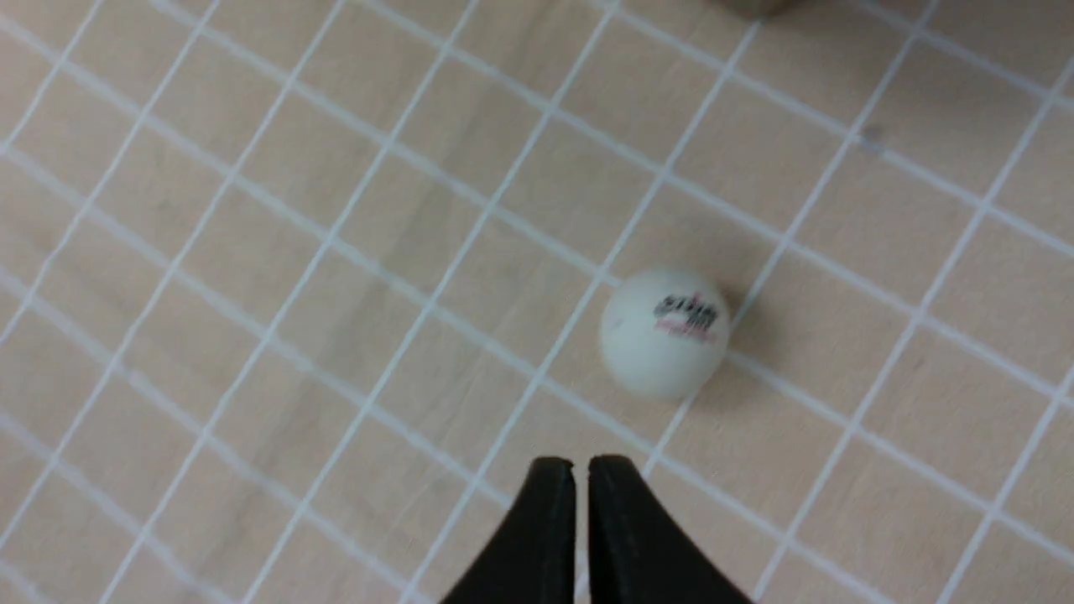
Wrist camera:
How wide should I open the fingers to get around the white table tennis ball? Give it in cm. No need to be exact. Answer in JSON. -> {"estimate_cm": 4}
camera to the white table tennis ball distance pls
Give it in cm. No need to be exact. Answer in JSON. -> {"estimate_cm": 22}
